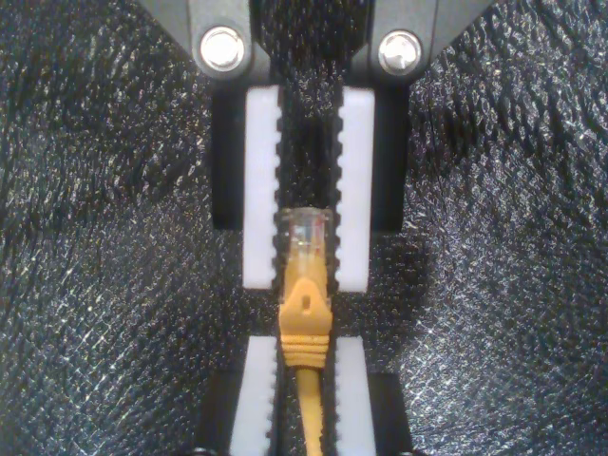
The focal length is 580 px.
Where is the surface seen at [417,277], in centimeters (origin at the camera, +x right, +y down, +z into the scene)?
(6.7, 3.3, 36.2)

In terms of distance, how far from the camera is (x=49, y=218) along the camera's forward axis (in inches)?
15.25

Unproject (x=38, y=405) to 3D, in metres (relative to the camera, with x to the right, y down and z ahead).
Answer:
(-0.179, 0.118, 0.383)

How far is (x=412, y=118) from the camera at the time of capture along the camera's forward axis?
14.46 inches

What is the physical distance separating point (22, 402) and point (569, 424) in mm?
346

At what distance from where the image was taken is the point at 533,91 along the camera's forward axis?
36.0 centimetres

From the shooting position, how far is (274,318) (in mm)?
368

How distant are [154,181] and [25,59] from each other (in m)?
0.123

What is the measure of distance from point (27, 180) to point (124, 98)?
8.6 centimetres

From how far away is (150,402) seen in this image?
1.224 ft

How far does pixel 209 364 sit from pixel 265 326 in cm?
4.3

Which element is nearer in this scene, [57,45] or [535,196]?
[535,196]

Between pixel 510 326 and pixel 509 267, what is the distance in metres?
0.036

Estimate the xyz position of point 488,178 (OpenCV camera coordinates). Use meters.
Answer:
(0.110, -0.030, 0.360)

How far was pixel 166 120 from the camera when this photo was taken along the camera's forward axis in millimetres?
381

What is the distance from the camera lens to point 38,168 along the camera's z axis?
0.389 metres

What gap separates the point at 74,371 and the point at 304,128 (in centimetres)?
21.8

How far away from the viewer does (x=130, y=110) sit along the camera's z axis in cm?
38.5

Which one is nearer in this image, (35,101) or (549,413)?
(549,413)

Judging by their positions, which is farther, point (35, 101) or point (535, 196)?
point (35, 101)

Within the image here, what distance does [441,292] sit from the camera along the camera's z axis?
36.0cm
